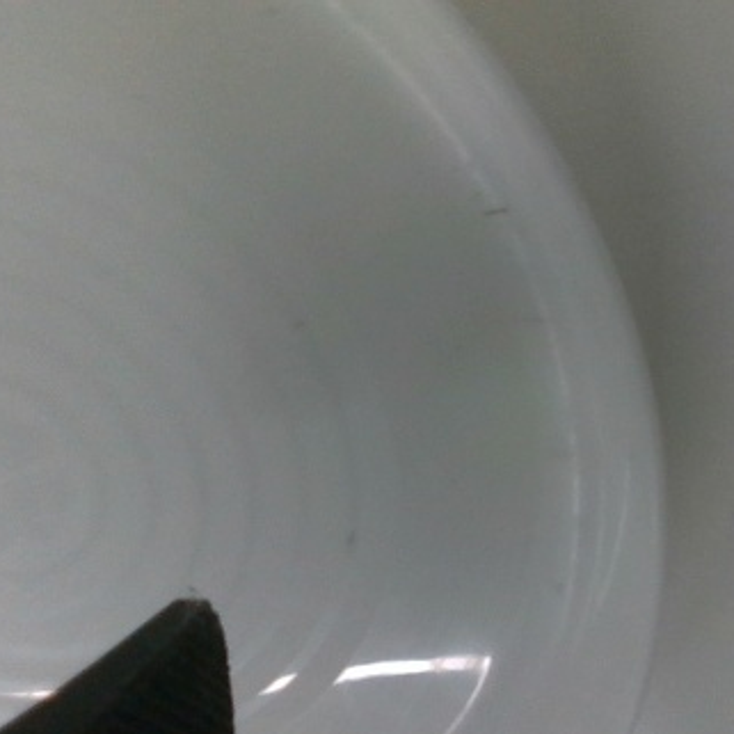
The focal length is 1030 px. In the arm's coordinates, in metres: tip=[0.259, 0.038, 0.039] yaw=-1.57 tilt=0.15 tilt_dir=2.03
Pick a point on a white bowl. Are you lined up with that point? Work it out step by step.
White bowl: at (193, 330)
Going straight down, the gripper lands at: (568, 498)
Error right in the image ≈ -0.054 m
Error up in the image ≈ 0.027 m
Image right, in the arm's axes = (cos(yaw), sin(yaw)) = (cos(-1.57), sin(-1.57)) = (0.001, -1.000)
Image up, in the arm's axes = (-sin(yaw), cos(yaw)) = (1.000, 0.001)
Move = error right × image right + error up × image up = -0.054 × (0.001, -1.000) + 0.027 × (1.000, 0.001) = (0.027, 0.054) m
New position = tip + move = (0.259, 0.038) + (0.027, 0.054) = (0.286, 0.092) m
Length of the move = √(0.027² + 0.054²) = 0.060 m
Lined up (within 0.02 m)? 0.060 ≥ 0.02, so no
